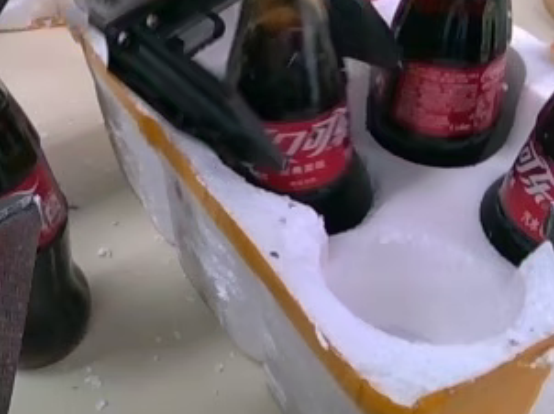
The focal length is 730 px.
Question: What's the distance to the point at 398,94 from the camera position? Give it in cm. Return JSON.
Answer: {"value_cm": 30.5}

Question: What's the distance to the point at 393,198 from the camera position? Give it in cm. Return JSON.
Answer: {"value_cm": 30.9}

Question: What's the distance to the cola bottle near 294,57 from the camera position? Give it in cm. Return JSON.
Answer: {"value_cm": 25.1}

